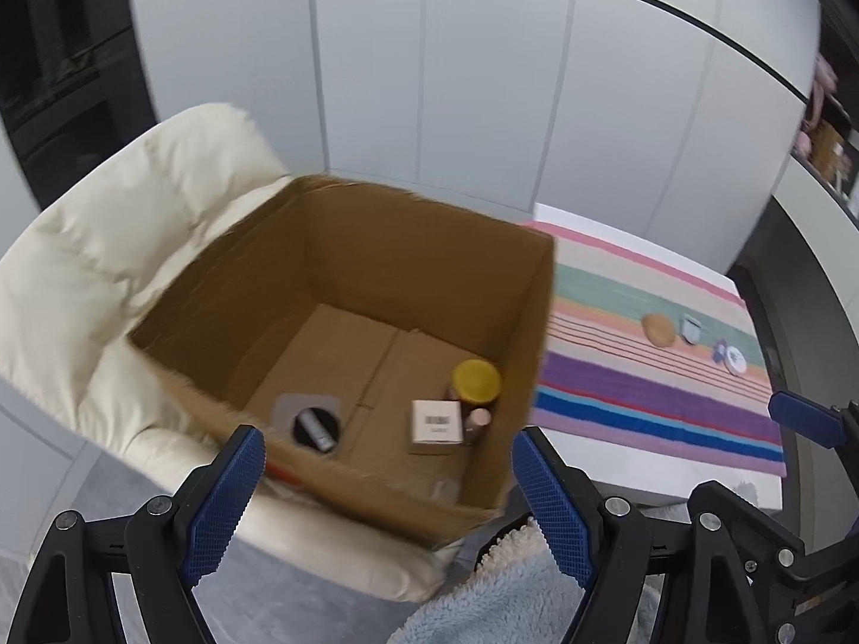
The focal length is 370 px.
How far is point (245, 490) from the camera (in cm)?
9.2
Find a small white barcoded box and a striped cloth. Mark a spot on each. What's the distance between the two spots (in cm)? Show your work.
Small white barcoded box: pixel (437, 421), depth ≈ 38.1 cm
Striped cloth: pixel (608, 384), depth ≈ 41.6 cm
Gap across the image ≈ 24.1 cm
Depth gap = 41.6 − 38.1 = 3.5 cm
Distance = √(gap across the image² + depth gap²) = √(24.1² + 3.5²) = 24.4 cm
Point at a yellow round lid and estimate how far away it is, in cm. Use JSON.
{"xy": [476, 381], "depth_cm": 39.9}
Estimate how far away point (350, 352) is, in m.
0.493
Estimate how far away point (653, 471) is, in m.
0.337
